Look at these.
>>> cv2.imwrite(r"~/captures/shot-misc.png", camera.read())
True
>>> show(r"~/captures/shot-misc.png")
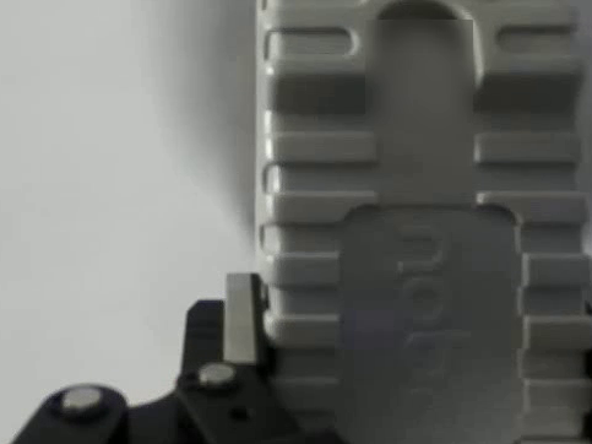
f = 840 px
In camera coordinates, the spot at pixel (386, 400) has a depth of 5.4 in.
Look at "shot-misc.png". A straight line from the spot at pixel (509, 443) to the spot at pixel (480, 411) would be 0.3 in long.
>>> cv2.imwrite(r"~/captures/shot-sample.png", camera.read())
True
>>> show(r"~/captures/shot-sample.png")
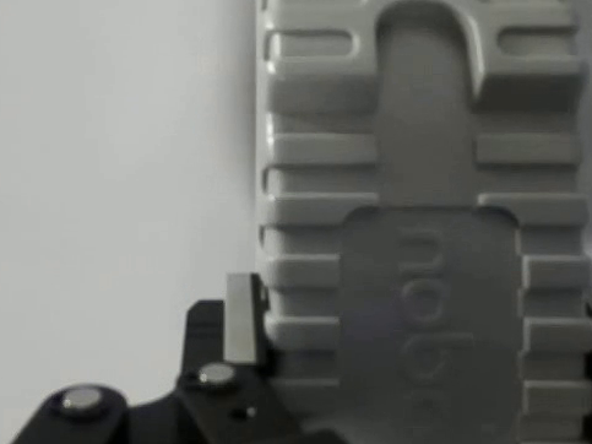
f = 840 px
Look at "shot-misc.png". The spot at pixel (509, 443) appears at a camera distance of 5.5 in.
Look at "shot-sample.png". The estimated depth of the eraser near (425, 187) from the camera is 5.5 in.
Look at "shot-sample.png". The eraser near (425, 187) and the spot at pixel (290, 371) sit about 1.5 in from each other.
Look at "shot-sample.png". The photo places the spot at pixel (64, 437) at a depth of 4.3 in.
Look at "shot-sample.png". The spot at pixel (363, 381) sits 5.4 in from the camera.
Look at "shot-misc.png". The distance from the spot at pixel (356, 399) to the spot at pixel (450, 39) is 2.4 in.
